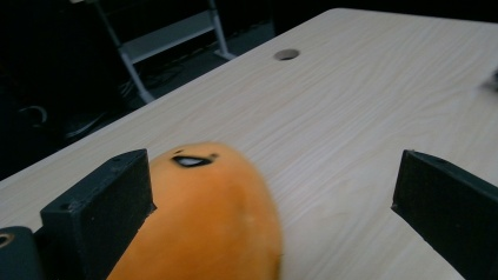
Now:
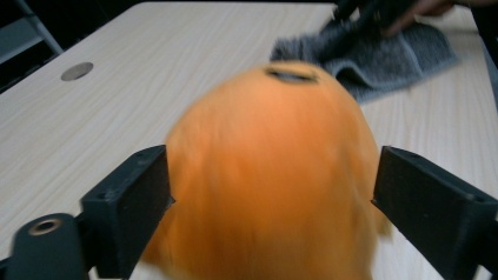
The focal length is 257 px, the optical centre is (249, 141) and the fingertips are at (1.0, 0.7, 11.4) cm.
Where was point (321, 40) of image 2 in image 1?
out of view
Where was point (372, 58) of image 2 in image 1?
out of view
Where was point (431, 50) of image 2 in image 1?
out of view
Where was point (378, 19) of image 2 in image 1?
out of view
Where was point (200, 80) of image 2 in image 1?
[407, 81]
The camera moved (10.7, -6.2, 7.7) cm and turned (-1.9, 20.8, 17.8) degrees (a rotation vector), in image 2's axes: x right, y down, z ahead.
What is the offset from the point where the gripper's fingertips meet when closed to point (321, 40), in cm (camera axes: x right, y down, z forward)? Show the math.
In image 1: out of view, so can't triangulate
Depth ≈ 26.3 cm
Right of the camera = (x - centre x) × depth / focal length = (321 - 249) × 26.3 / 257 = 7.4 cm
Down from the camera = (y - centre y) × depth / focal length = (40 - 141) × 26.3 / 257 = -10.3 cm
Offset = (right, down, depth) - fingertips = (7.4, -10.3, 26.3) - (1.0, 0.7, 11.4) = (6.4, -11.0, 14.9) cm
Between the fingers? no
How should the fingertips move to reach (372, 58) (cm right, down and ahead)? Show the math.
In image 1: out of view, so can't triangulate
Depth ≈ 26.2 cm
Right of the camera ≈ 12.7 cm
Down from the camera ≈ -8.6 cm
Offset = (right, down, depth) - fingertips = (12.7, -8.6, 26.2) - (1.0, 0.7, 11.4) = (11.7, -9.3, 14.8) cm
Between the fingers? no
